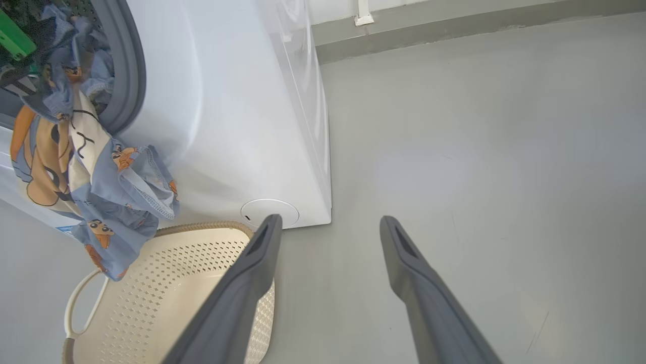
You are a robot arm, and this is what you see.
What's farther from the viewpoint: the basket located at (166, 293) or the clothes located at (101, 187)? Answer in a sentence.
Between the clothes located at (101, 187) and the basket located at (166, 293), the one that lies farther from the camera is the basket.
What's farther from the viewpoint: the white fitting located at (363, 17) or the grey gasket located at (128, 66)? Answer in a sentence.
Between the grey gasket located at (128, 66) and the white fitting located at (363, 17), the one that lies farther from the camera is the white fitting.
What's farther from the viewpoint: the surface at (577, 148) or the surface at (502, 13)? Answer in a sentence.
Between the surface at (502, 13) and the surface at (577, 148), the one that lies farther from the camera is the surface at (502, 13).
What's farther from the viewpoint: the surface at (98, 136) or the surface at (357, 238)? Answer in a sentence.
Between the surface at (357, 238) and the surface at (98, 136), the one that lies farther from the camera is the surface at (357, 238).
